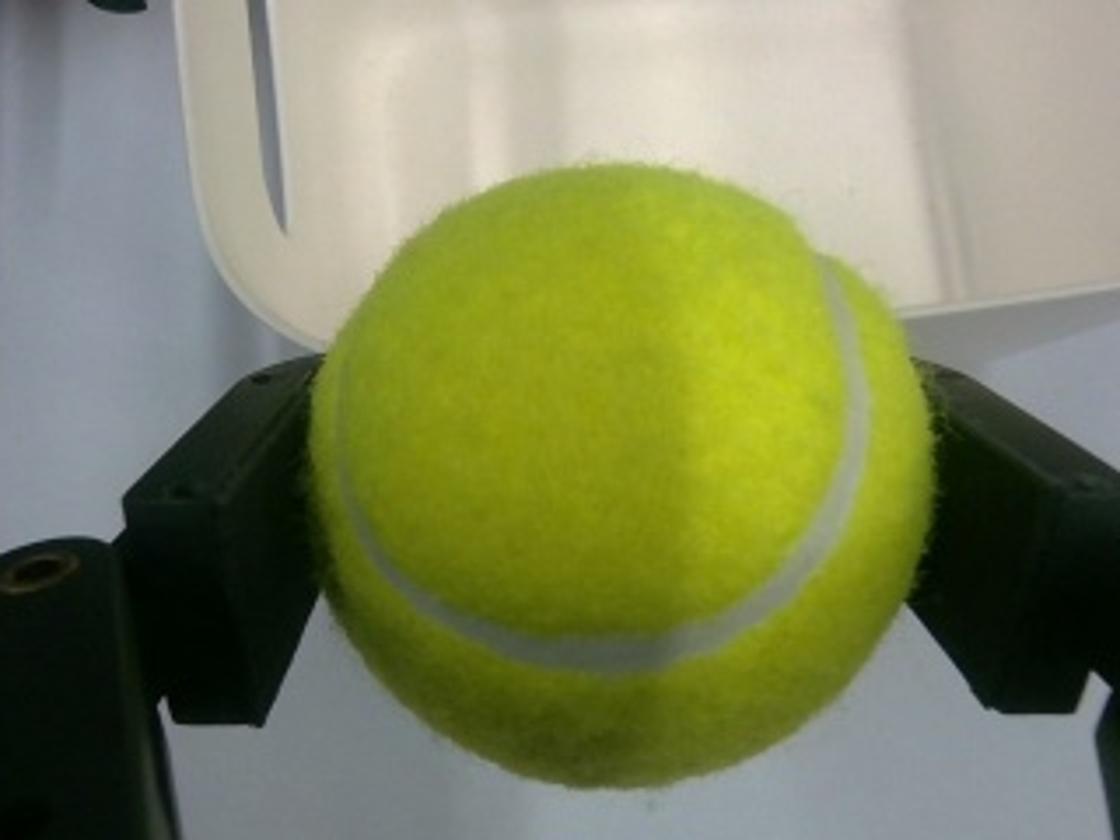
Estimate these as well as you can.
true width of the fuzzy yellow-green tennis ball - 63 millimetres
